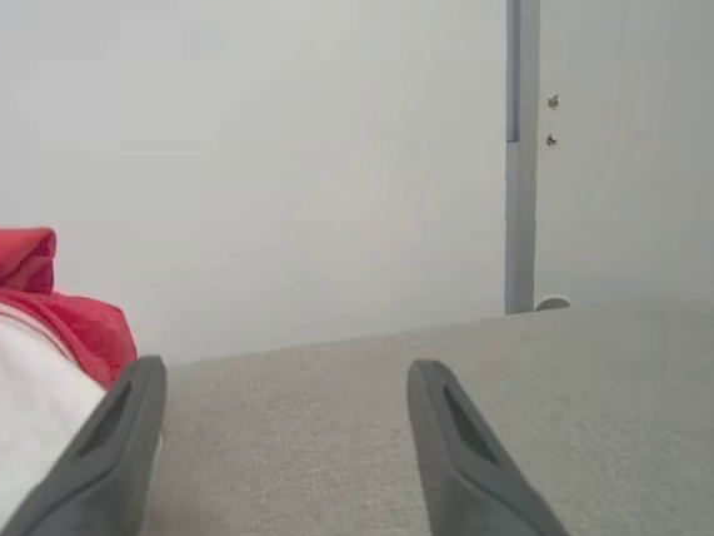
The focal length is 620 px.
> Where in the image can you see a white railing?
I don't see a white railing.
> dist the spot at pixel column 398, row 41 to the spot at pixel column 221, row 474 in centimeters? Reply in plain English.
Close to 40.7 centimeters.
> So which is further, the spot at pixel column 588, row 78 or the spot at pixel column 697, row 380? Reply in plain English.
That's the spot at pixel column 588, row 78.
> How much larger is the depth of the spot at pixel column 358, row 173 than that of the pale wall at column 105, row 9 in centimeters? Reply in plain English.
The spot at pixel column 358, row 173 sits 9.0 centimeters further back.
